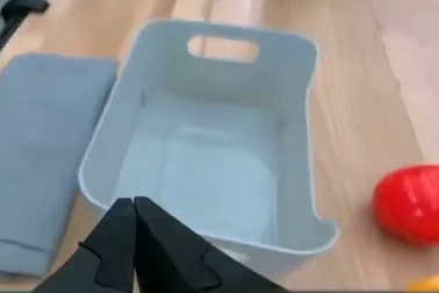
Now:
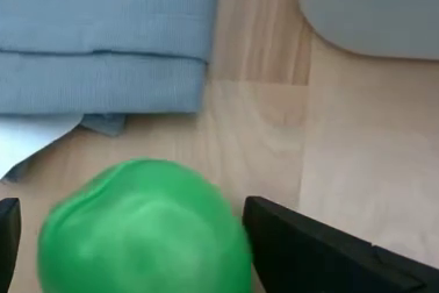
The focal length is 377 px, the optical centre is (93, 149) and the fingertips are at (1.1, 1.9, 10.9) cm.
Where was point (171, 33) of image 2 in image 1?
[39, 237]
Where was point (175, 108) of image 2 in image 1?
[33, 273]
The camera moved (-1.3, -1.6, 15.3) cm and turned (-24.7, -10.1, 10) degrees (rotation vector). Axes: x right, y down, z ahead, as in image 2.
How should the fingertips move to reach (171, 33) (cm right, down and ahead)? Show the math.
In image 1: (39, 237)
Lens distortion: small
Without the rotation = (39, 237) rotated by (24.7, 10.1, -10) degrees = (108, 74)
Disparity in x = 108 − 171 = -63 px
Pixels from centre = 108 − 93 = 15 px
Depth = (focal length × move right − pixels from centre × move ahead) / disparity = (377 × (-1.3) − 15 × 15.3) / (-63) = (-490.1 − 229.5) / (-63) = -719.6 / (-63) = 11.4 cm
Right of the camera = (x − centre x) × depth / focal length = (171 − 93) × 11.4 / 377 = 2.4 cm
Down from the camera = (y − centre y) × depth / focal length = (33 − 149) × 11.4 / 377 = -3.5 cm
Offset = (right, down, depth) − fingertips = (2.4, -3.5, 11.4) − (1.1, 1.9, 10.9) = (1.3, -5.4, 0.5) cm
Would closing now pinch that exact spot? no
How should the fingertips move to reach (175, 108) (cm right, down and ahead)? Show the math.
In image 1: (33, 273)
Lens distortion: small
Without the rotation = (33, 273) rotated by (24.7, 10.1, -10) degrees = (109, 108)
Disparity in x = 109 − 175 = -66 px
Pixels from centre = 109 − 93 = 16 px
Depth = (focal length × move right − pixels from centre × move ahead) / disparity = (377 × (-1.3) − 16 × 15.3) / (-66) = (-490.1 − 244.8) / (-66) = -734.9 / (-66) = 11.1 cm
Right of the camera = (x − centre x) × depth / focal length = (175 − 93) × 11.1 / 377 = 2.4 cm
Down from the camera = (y − centre y) × depth / focal length = (108 − 149) × 11.1 / 377 = -1.2 cm
Offset = (right, down, depth) − fingertips = (2.4, -1.2, 11.1) − (1.1, 1.9, 10.9) = (1.3, -3.1, 0.2) cm
Would closing now pinch that exact spot? no
